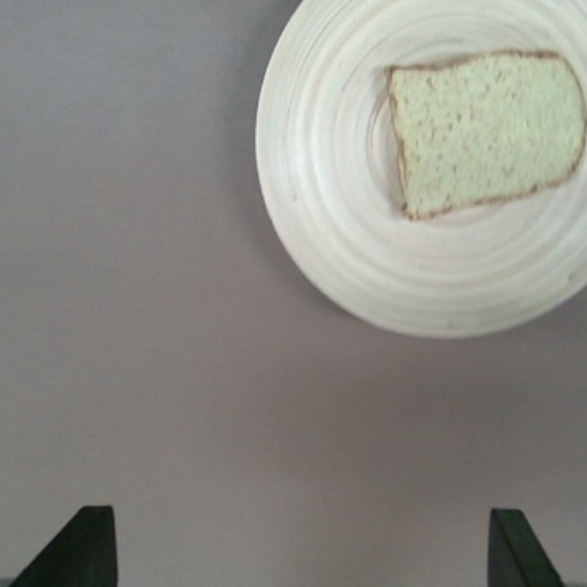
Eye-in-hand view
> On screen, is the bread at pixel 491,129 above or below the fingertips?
above
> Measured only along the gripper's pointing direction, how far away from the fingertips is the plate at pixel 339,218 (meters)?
approx. 0.353 m
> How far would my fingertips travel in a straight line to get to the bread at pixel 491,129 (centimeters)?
approx. 39.2 cm
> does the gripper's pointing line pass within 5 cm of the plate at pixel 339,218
nope
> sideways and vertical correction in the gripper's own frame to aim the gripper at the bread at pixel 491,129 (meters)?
0.123 m to the right, 0.168 m up
